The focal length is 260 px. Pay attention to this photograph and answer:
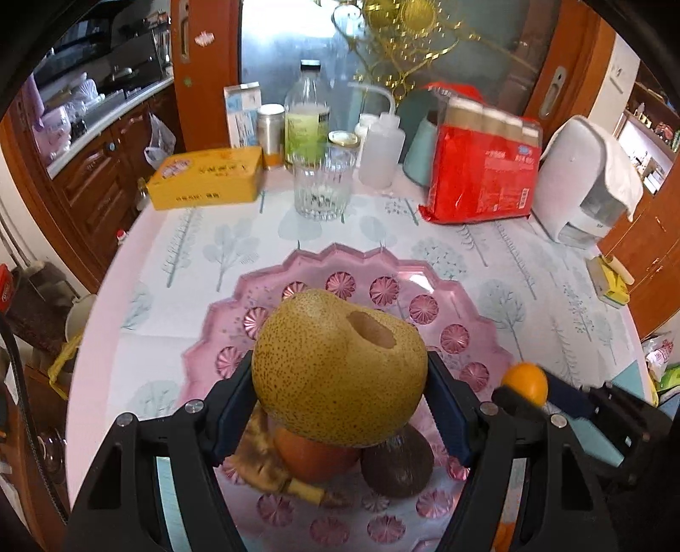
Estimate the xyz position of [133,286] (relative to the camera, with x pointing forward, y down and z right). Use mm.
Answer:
(265, -2, -268)

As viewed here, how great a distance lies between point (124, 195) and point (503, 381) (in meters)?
1.572

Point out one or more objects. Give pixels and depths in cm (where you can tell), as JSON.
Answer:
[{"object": "plastic bottle", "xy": [307, 119], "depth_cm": 33.3}, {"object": "white appliance", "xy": [590, 178]}, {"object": "yellow box", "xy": [206, 178], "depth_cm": 32.6}, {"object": "tabletop", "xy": [531, 276], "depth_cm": 36.5}, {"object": "red package", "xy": [480, 178], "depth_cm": 33.4}, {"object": "clear glass", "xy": [323, 187]}]

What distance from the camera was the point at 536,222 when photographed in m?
0.473

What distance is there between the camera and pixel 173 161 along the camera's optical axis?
13.68 inches

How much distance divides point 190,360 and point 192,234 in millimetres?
223

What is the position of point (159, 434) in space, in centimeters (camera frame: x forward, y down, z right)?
(6.1, 4.8, -5.9)

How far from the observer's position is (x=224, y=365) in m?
0.189

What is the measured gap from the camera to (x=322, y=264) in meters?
0.243

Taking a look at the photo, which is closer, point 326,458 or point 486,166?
point 326,458

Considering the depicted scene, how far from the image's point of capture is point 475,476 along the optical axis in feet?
0.152

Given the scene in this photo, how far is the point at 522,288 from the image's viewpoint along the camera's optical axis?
1.134ft

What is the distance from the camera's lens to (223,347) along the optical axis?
7.64 inches

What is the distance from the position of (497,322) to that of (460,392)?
279mm

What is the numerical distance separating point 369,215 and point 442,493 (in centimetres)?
36.3

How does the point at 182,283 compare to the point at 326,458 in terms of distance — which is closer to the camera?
the point at 326,458

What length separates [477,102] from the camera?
10.83 inches

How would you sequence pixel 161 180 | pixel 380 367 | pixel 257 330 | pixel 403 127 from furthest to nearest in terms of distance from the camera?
pixel 403 127
pixel 161 180
pixel 257 330
pixel 380 367
